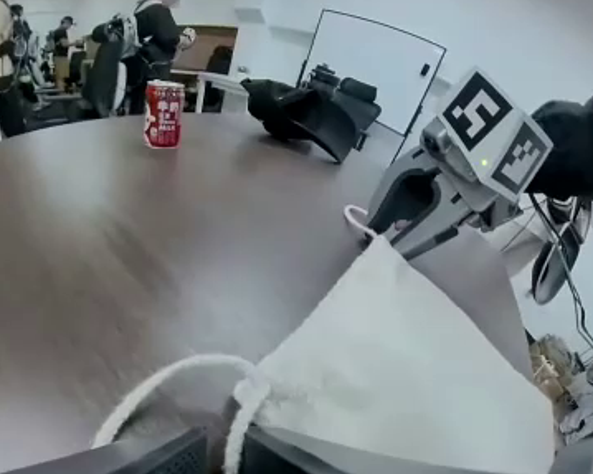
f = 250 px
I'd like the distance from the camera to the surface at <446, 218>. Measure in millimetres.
I'd say 234 millimetres.
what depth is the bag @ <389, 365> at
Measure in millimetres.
The depth is 154 millimetres.
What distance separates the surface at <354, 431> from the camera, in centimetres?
Around 11.1 centimetres.
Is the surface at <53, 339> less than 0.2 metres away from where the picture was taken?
Yes
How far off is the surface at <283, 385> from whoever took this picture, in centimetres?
Roughly 11.3 centimetres.
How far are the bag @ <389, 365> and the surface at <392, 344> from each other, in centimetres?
Best guess: 2.0 centimetres.
